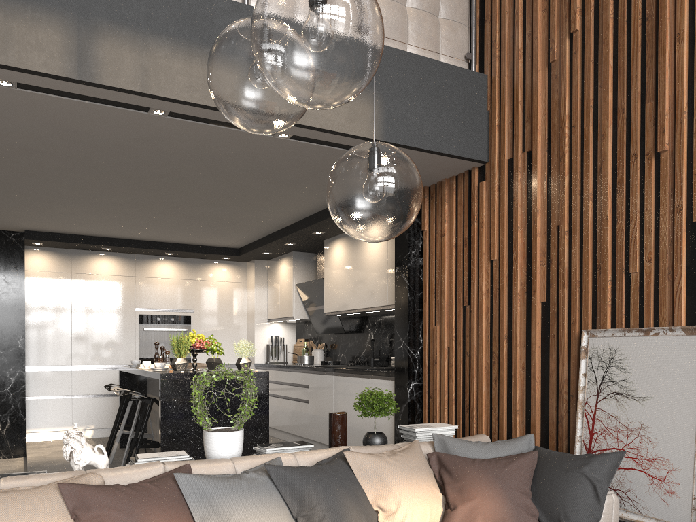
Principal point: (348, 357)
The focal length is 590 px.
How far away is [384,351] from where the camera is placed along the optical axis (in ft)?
20.6

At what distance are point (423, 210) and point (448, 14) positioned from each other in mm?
1366

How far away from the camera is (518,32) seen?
3865 millimetres

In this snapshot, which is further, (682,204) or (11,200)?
(11,200)

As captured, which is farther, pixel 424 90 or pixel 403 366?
pixel 403 366

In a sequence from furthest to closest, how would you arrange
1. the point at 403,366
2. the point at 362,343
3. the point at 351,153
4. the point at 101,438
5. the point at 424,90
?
1. the point at 101,438
2. the point at 362,343
3. the point at 403,366
4. the point at 424,90
5. the point at 351,153

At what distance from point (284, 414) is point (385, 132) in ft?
13.4

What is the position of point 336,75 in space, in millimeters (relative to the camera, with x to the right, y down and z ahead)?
(-20, -478, 1007)

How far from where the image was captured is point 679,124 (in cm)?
293

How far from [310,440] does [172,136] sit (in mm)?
3711

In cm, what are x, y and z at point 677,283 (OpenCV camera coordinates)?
(163, -37, 294)

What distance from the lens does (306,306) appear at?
730 cm

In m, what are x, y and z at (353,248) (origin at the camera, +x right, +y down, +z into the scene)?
(0.06, -1.10, 5.98)

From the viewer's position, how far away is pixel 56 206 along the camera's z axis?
547cm

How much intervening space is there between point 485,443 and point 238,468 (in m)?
1.39

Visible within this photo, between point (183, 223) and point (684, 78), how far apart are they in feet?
15.4

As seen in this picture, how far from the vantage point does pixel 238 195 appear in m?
5.05

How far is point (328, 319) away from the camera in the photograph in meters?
6.95

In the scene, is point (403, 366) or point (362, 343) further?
point (362, 343)

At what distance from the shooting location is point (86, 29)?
2902mm

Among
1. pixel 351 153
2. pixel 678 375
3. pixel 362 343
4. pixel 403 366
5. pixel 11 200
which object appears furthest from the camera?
pixel 362 343

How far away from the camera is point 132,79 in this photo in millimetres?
3007

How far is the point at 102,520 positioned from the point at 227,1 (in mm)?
2756
